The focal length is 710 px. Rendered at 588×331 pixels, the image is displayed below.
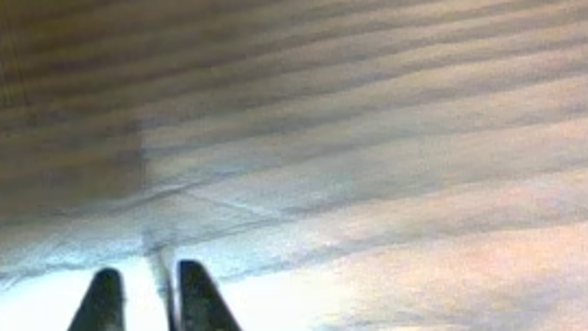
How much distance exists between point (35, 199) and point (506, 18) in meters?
0.09

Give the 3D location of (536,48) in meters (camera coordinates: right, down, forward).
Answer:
(0.042, -0.021, 0.135)

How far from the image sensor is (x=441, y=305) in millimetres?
141

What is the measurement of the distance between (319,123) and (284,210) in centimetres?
1.6

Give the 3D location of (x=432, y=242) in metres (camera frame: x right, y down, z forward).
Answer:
(0.024, 0.013, 0.137)

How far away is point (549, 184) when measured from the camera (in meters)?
0.14

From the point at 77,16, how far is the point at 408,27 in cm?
5.6

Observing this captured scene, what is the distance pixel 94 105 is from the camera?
0.11m

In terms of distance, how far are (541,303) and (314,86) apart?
0.06 metres

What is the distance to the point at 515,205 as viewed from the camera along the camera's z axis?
0.14 metres

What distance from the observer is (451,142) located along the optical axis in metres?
0.13

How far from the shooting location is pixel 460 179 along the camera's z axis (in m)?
0.14

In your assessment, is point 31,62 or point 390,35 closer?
point 31,62

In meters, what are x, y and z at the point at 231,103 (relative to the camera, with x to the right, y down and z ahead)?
(-0.010, -0.010, 0.117)

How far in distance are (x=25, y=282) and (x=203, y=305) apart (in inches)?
1.70

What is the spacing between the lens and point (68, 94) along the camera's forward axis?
106 mm

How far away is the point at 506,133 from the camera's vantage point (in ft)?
0.45

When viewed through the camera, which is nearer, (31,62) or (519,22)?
(31,62)

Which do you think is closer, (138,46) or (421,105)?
(138,46)

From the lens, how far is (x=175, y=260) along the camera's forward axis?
0.12 metres

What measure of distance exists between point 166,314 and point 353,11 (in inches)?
2.35
